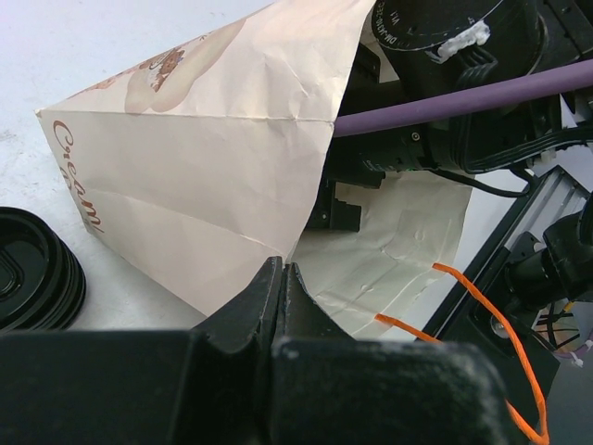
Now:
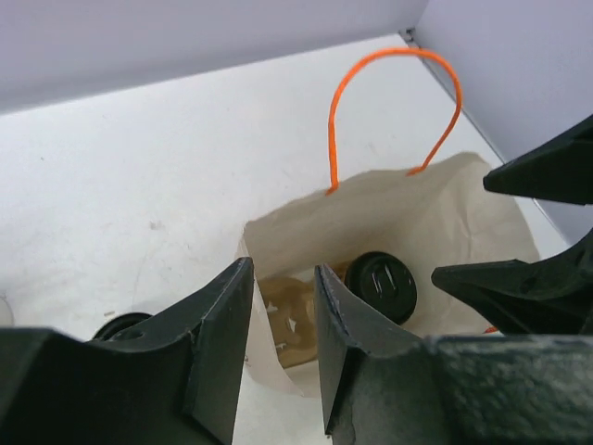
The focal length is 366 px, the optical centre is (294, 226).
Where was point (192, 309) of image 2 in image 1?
on the gripper
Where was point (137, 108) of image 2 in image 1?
out of view
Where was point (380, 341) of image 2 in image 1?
on the gripper
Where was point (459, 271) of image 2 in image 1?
moved
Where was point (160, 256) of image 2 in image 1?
[17, 170]
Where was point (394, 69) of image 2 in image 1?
out of view
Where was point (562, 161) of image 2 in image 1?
moved
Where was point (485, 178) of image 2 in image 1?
moved
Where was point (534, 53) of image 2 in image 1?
out of view
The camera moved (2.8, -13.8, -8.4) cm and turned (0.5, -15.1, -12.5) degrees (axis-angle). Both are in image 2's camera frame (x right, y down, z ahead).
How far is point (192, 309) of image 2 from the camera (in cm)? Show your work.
Match in image 1: it moves with the camera, so can't triangulate
Depth by eye ≈ 9.2 cm
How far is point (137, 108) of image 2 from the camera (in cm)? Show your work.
Match in image 1: out of view, so can't triangulate
Depth by eye ≈ 58.9 cm
